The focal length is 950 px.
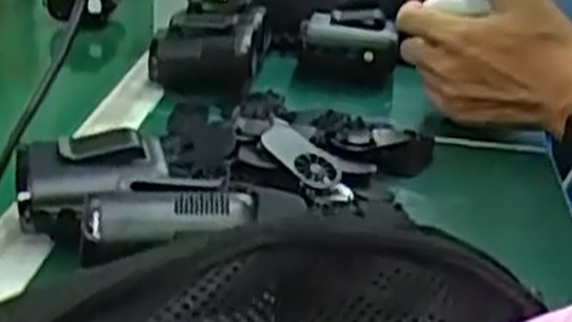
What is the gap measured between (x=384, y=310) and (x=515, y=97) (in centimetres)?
40.0

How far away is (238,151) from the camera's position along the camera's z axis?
2.018 feet

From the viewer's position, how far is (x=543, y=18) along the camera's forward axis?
0.686m

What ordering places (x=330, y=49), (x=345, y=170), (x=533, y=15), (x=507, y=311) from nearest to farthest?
(x=507, y=311) < (x=345, y=170) < (x=533, y=15) < (x=330, y=49)

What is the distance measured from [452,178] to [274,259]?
1.136 feet

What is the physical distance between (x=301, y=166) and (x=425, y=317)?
0.262 m

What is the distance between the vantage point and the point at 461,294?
1.158 feet

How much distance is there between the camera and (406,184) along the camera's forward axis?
24.87 inches

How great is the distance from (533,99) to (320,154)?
17.8 cm

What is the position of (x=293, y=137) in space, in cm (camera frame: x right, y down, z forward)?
(0.5, -1.5, 62.0)

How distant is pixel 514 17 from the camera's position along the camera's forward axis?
0.702 m

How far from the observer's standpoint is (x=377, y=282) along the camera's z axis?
0.341m

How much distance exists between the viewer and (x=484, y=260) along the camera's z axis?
14.35 inches

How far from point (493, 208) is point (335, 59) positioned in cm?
26.3

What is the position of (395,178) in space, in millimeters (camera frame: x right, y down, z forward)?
(71, 12, 633)

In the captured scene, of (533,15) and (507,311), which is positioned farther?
(533,15)

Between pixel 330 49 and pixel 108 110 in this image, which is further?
pixel 330 49

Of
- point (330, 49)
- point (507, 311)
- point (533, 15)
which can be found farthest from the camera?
point (330, 49)

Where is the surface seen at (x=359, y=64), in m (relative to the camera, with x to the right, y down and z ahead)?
(0.060, -0.079, 0.792)

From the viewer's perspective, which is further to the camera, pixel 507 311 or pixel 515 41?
pixel 515 41

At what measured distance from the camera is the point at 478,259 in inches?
14.37

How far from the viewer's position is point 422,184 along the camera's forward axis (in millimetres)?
631

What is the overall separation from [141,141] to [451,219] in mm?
209
